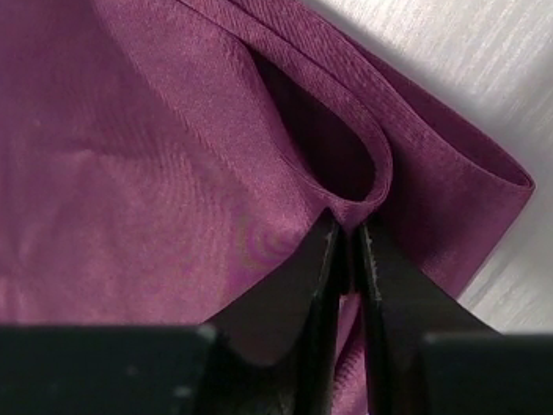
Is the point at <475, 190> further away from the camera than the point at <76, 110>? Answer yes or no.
no
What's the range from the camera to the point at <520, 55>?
5.2 inches
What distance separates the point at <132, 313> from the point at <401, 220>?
5.0 inches
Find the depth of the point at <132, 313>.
9.6 inches
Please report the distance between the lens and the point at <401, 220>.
6.2 inches
